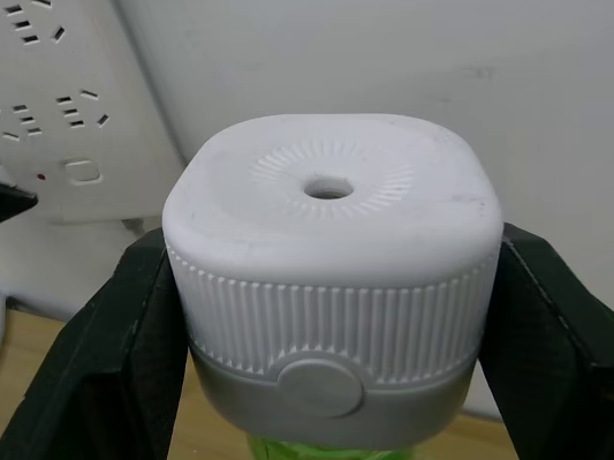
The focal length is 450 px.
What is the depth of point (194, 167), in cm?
8.8
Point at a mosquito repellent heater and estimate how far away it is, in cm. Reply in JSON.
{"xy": [333, 240], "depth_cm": 6.4}
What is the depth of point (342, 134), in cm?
9.9
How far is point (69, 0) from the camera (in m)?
0.188
